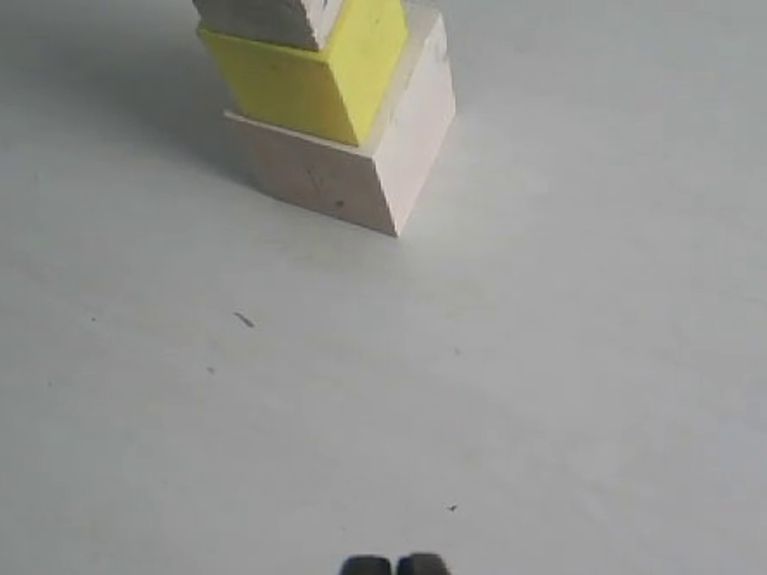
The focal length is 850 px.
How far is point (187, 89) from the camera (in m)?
0.506
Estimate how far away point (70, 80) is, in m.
0.523
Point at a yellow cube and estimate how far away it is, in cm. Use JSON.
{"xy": [322, 94], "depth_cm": 35.1}
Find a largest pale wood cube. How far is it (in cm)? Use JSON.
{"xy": [369, 186], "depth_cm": 40.6}
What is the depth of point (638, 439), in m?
0.399
